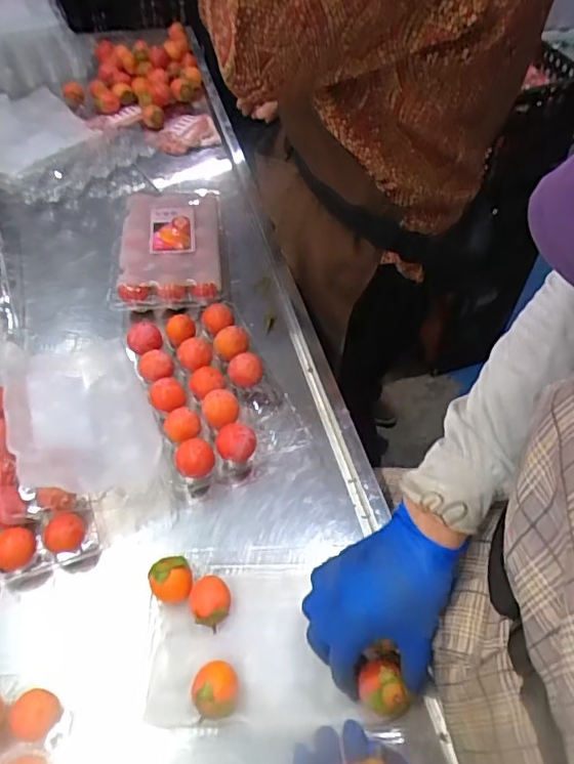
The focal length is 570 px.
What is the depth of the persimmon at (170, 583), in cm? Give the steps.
Edge pixels: (171, 556), (171, 605)
True span ≈ 4.3 cm
Span in the image = 605 − 556 = 49 px
Distance = focal length × true span / span in the image = 570 × 4.3 / 49 = 50.0 cm
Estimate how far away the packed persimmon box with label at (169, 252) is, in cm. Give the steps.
Edge pixels: (171, 193), (171, 307)
True span ≈ 15.2 cm
Span in the image = 307 − 193 = 114 px
Distance = focal length × true span / span in the image = 570 × 15.2 / 114 = 76.0 cm
